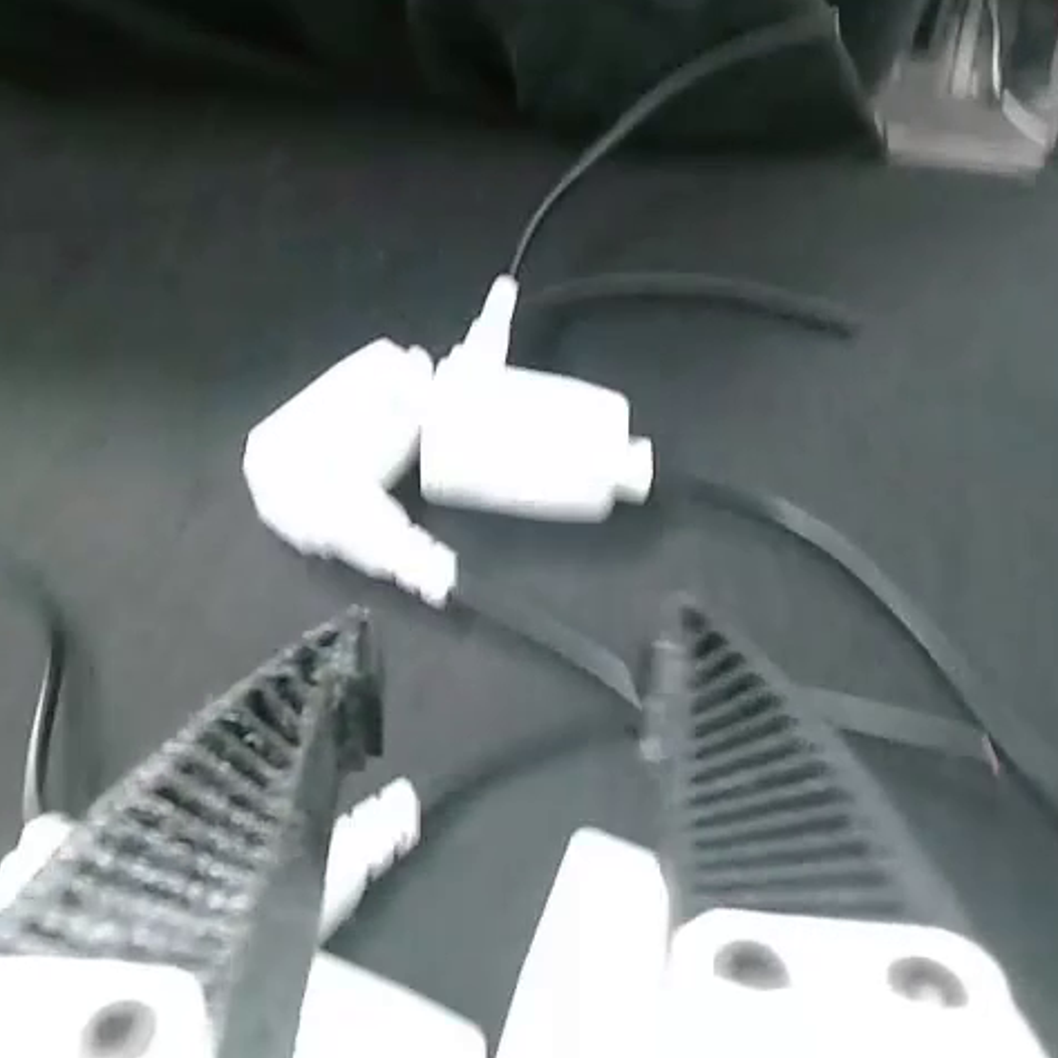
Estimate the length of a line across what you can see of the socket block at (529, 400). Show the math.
Real size ≈ 5.0 cm
Edges: (434, 384), (629, 417)
Size in pixels = √((629 - 434)² + (417 - 384)²) = 198 px
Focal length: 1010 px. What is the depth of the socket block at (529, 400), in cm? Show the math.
Depth = focal length × real size / size in pixels = 1010 × 5.0 / 198 = 25.5 cm
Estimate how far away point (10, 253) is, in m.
0.34
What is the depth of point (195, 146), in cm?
35.8
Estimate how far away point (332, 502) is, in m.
0.25
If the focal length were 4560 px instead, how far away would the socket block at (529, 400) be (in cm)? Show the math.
Depth = focal length × real size / size in pixels = 4560 × 5.0 / 198 = 115.2 cm
